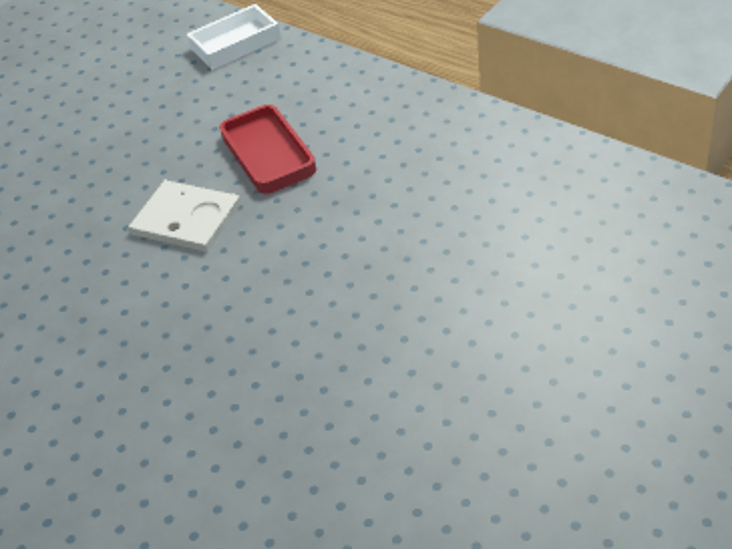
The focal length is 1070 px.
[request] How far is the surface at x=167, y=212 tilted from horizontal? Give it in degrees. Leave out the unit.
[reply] 1
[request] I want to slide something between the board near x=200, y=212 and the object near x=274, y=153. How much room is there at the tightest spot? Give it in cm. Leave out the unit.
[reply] 2.2
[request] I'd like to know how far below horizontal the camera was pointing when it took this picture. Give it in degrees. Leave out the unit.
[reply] 47
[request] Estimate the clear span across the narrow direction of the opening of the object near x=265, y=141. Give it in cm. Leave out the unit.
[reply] 5.7
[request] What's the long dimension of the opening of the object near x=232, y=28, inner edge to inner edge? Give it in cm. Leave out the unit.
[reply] 8.6
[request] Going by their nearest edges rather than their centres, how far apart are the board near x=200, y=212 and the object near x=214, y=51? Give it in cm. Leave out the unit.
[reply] 19.9
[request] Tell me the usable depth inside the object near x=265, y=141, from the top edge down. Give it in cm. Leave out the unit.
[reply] 1.1
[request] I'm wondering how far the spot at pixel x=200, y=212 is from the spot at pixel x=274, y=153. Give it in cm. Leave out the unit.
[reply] 10.7
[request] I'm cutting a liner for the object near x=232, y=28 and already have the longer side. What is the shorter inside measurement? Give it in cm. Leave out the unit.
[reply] 4.8
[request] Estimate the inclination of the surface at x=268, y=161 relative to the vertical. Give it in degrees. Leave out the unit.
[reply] 90
